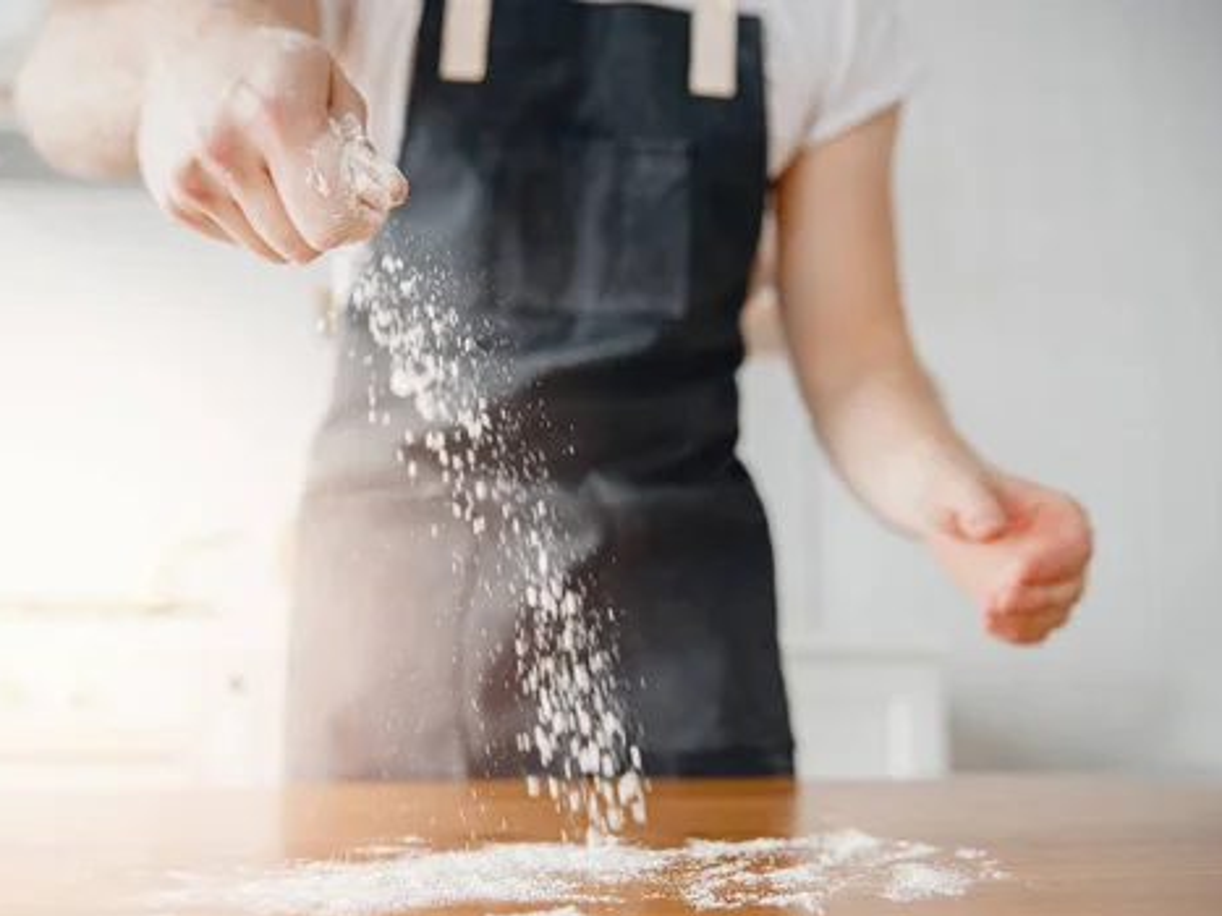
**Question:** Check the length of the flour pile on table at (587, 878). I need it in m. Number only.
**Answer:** 0.420

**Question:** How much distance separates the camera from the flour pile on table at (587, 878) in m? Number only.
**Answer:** 1.061

